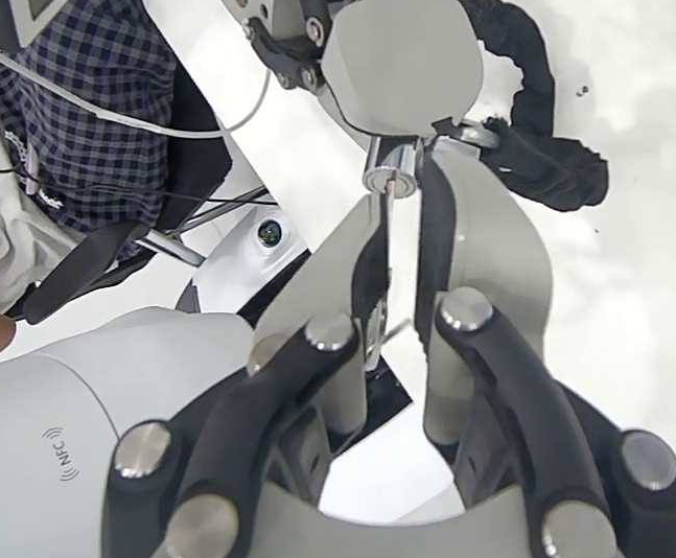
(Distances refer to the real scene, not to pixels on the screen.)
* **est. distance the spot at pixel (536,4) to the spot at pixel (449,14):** 25 centimeters.
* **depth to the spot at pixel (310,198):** 51 centimeters.
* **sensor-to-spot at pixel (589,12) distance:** 32 centimeters.
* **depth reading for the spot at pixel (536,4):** 34 centimeters.
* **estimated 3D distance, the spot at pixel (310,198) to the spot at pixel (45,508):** 31 centimeters.
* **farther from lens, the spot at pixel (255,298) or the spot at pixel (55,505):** The spot at pixel (255,298).
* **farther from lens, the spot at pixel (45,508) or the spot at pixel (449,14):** The spot at pixel (45,508).
